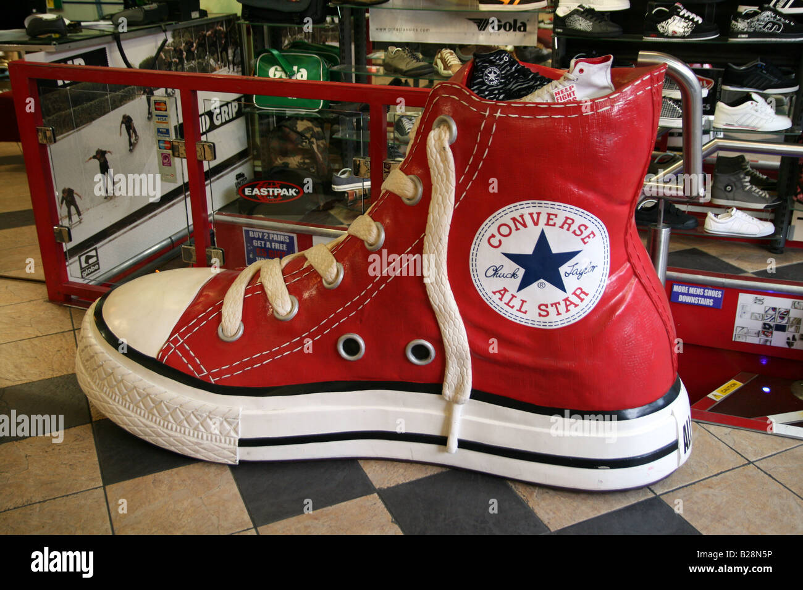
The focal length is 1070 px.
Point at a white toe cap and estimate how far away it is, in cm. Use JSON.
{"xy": [152, 307], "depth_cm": 291.1}
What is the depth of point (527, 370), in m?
2.662
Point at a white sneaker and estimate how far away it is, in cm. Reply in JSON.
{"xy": [577, 82], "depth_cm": 254.0}
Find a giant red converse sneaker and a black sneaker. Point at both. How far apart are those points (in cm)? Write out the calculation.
Giant red converse sneaker: at (433, 316), depth ~ 269.8 cm
Black sneaker: at (503, 77), depth ~ 265.5 cm
Gap in the image plane ~ 61.9 cm
Depth gap = 269.8 - 265.5 = 4.3 cm
Total distance = sqrt(gap in the image plane**2 + depth gap**2) = sqrt(61.9**2 + 4.3**2) = 62.0 cm
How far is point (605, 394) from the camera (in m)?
2.647
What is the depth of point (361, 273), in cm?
272.8
